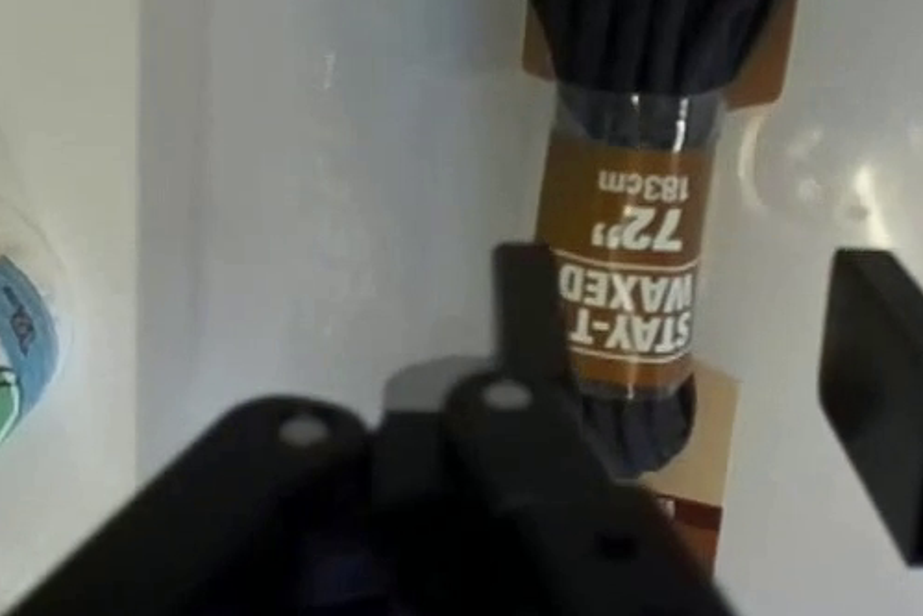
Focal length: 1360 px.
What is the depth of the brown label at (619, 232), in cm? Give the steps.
Actual span ≈ 4.3 cm
Opposite edges: (605, 386), (628, 149)
Span in the image = √((628 − 605)² + (386 − 149)²) = 238 px
Distance from the camera = focal length × actual span ÷ span in the image = 1360 × 4.3 ÷ 238 = 24.6 cm
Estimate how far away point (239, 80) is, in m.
0.288
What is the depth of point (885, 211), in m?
0.260
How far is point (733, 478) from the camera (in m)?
0.283
